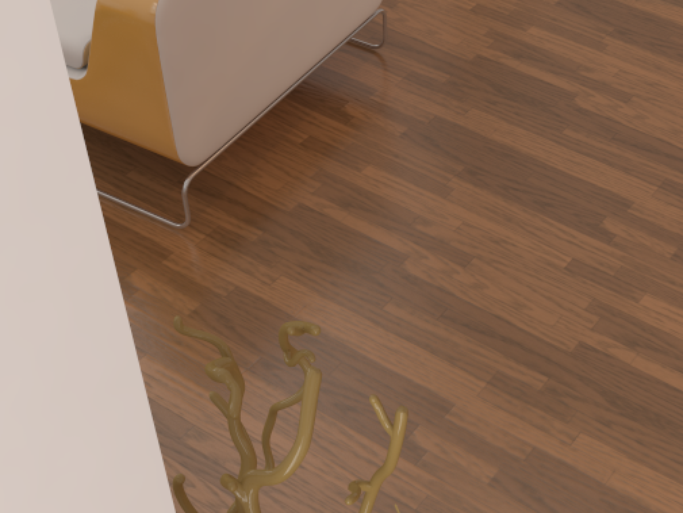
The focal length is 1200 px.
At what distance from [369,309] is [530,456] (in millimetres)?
536

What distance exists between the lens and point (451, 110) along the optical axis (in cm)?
325

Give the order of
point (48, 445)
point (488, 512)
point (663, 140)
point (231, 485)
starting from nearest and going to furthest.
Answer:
1. point (48, 445)
2. point (231, 485)
3. point (488, 512)
4. point (663, 140)

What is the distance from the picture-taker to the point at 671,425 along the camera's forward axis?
2.44 metres

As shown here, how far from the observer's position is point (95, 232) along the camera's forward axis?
616 millimetres

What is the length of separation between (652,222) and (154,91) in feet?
3.99

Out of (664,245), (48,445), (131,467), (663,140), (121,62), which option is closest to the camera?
(48,445)

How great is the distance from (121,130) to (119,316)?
2.21m

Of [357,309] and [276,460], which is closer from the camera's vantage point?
[276,460]

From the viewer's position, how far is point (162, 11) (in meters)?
2.52

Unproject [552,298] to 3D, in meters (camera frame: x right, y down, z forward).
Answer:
(0.48, 0.10, 2.72)

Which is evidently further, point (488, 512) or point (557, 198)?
point (557, 198)

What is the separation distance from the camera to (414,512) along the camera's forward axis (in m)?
2.32

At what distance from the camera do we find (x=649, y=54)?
11.2ft

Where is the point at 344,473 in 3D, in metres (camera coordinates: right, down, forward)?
(0.01, 0.43, 2.39)

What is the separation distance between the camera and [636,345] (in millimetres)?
2601

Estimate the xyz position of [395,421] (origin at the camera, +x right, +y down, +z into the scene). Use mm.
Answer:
(52, 160, 1158)

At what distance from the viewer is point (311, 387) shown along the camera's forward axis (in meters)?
1.12

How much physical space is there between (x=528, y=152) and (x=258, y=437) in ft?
3.67

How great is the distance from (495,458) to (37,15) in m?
1.99

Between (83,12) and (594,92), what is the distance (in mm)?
1362

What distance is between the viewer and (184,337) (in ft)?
8.80

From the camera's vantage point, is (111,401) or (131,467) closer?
(111,401)
